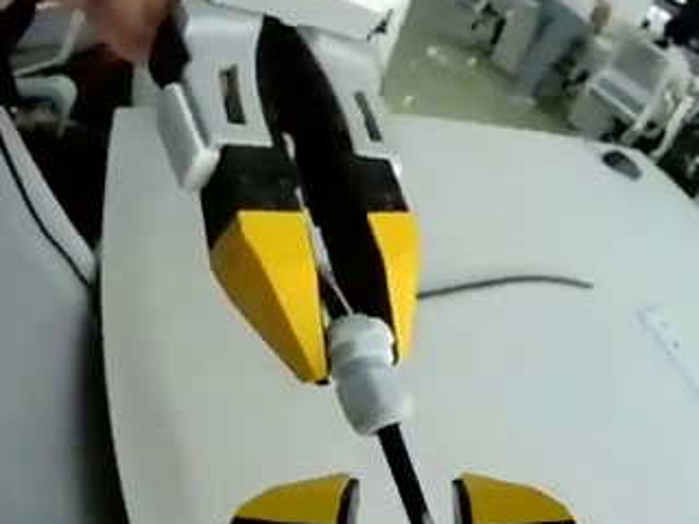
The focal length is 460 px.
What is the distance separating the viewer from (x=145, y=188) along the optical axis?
429 millimetres

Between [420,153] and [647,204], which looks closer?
[420,153]

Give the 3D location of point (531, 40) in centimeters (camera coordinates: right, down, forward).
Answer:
(138.8, -172.8, 309.2)

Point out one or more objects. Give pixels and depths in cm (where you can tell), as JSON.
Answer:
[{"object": "cable", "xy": [411, 505]}, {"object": "gland", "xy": [363, 370], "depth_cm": 11.6}]

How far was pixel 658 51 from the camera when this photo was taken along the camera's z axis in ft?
7.074

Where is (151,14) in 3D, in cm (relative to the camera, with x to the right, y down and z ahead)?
(-7.8, -9.4, 14.8)

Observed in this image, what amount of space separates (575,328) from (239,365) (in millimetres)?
338

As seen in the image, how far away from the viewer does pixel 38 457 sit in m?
0.210

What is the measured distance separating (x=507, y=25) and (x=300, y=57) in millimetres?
4020

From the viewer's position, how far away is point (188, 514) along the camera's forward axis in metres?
0.233

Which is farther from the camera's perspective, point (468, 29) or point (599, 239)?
point (468, 29)

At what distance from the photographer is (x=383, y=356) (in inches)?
4.68

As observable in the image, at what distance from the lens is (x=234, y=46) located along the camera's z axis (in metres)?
0.134

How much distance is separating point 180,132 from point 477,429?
0.300 meters

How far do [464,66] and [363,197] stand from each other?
3863 mm

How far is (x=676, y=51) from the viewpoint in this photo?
2.170m

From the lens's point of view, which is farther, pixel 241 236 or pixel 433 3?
pixel 433 3

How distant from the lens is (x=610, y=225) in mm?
640
